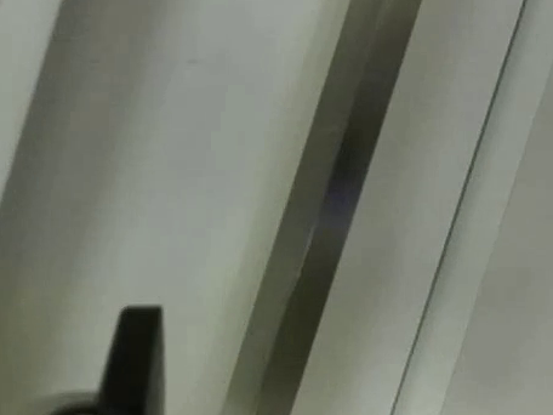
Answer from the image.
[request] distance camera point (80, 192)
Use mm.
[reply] 203 mm, roughly.
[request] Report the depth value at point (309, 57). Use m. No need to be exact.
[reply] Close to 0.24 m.
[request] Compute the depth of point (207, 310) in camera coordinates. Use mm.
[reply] Approximately 233 mm.
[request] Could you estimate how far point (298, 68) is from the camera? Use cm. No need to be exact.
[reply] I'd say 24 cm.
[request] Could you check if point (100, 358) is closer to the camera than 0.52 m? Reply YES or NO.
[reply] YES.
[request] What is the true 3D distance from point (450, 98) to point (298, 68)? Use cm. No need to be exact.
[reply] Close to 6 cm.
